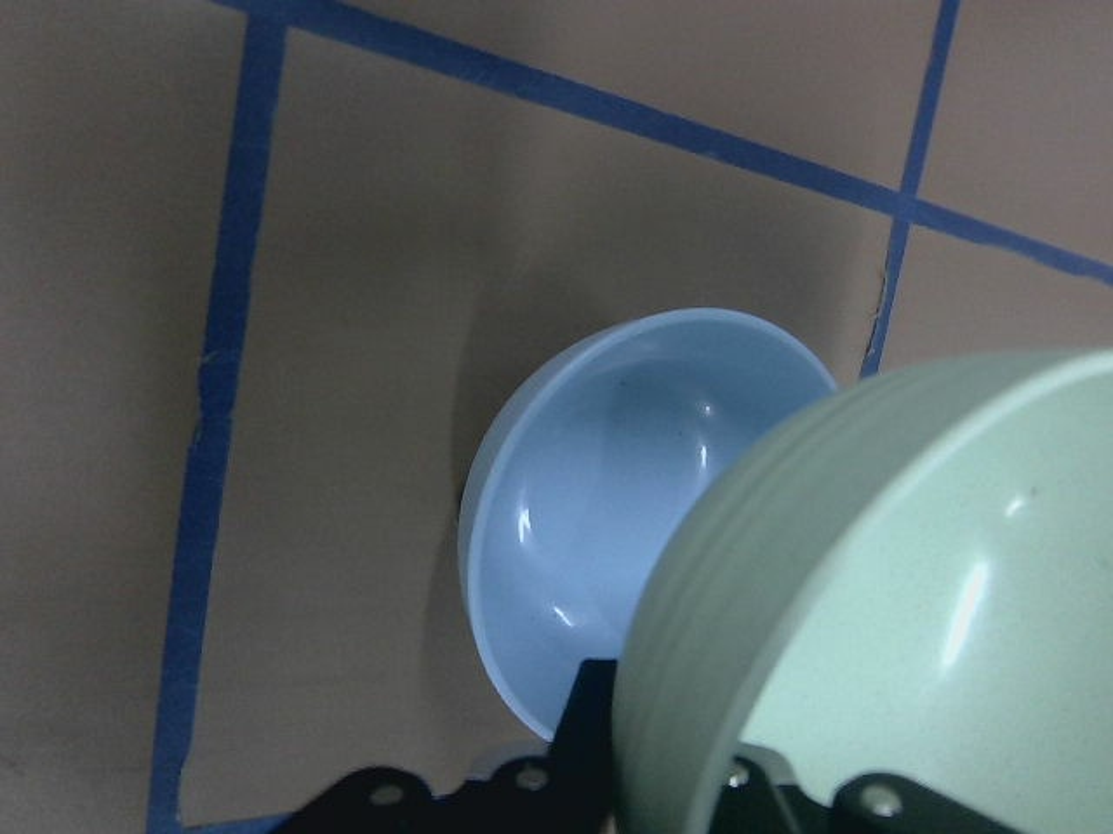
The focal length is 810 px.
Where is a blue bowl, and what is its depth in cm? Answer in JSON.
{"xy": [609, 523], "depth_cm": 27.8}
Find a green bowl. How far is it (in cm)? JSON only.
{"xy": [922, 608], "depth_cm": 15.9}
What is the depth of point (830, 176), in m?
0.303
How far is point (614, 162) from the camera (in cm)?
26.2
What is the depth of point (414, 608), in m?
0.261
